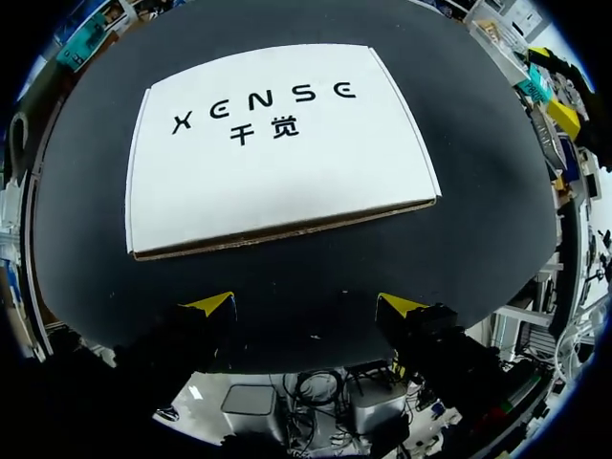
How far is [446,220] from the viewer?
14.3cm

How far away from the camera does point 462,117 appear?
0.158 metres

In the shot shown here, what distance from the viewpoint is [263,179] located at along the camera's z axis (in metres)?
0.100

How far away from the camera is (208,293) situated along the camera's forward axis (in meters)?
0.128

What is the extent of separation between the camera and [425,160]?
10.7 cm

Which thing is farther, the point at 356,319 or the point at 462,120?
the point at 462,120

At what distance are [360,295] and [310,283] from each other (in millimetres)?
38

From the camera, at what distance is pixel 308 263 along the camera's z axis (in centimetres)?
13.4

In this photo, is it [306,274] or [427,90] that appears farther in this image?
[427,90]

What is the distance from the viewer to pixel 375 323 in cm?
13.3

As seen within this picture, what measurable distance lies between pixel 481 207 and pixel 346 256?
0.155 metres

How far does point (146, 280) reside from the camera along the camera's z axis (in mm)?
124

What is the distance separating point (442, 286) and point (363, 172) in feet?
0.400

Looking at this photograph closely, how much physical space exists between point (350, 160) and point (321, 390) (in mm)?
1020

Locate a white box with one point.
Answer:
(278, 143)

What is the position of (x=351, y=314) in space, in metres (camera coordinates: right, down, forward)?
(0.031, 0.064, 0.132)

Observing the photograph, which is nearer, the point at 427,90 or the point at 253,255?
the point at 253,255

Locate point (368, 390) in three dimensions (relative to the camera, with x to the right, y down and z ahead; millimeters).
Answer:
(257, 701, 610)
